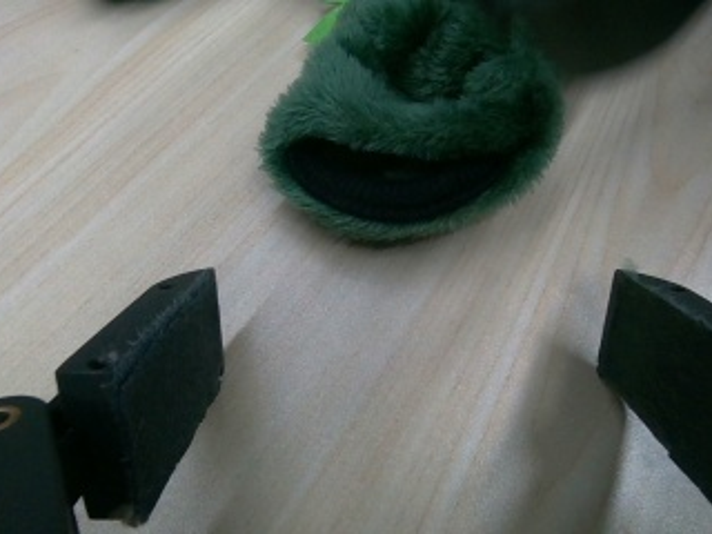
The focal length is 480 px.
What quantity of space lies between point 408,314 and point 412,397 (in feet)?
0.061

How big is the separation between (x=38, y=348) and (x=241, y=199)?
0.056 meters

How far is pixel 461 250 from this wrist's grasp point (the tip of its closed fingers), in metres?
0.018

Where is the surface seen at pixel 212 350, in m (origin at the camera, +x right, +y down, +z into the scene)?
(-0.025, 0.015, 0.087)

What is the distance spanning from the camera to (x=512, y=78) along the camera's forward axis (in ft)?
0.332

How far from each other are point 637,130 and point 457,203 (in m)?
0.068

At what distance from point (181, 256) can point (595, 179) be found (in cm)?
10.8

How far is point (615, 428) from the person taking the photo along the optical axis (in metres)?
0.096

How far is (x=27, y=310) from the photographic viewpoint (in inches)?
4.38

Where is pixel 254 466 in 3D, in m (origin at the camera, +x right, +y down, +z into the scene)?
(-0.020, 0.039, 0.095)

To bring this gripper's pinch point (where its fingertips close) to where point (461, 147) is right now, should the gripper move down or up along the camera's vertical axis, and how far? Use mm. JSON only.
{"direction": "up", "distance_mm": 33}

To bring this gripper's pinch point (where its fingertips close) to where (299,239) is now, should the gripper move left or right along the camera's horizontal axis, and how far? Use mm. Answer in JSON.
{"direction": "left", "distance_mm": 27}

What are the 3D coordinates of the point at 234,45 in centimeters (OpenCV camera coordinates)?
(-3.8, -7.0, 15.3)

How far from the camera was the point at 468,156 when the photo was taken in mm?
105

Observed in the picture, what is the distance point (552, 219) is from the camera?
0.120 meters

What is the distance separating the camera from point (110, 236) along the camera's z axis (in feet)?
0.395

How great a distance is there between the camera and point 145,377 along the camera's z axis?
0.061 metres

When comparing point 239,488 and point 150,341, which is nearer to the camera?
point 150,341

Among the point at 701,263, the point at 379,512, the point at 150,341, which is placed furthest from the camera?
the point at 701,263

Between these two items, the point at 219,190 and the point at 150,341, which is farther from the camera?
the point at 219,190

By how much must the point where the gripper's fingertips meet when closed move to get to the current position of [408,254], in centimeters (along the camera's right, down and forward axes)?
(0.0, -1.0, 0.3)

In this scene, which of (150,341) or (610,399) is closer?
(150,341)

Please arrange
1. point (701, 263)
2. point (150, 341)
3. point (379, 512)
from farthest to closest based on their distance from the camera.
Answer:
point (701, 263)
point (379, 512)
point (150, 341)

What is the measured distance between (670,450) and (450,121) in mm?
71

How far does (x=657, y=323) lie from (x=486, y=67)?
0.206 feet

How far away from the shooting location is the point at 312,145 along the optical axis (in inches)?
4.29

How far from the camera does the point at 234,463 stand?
0.095m
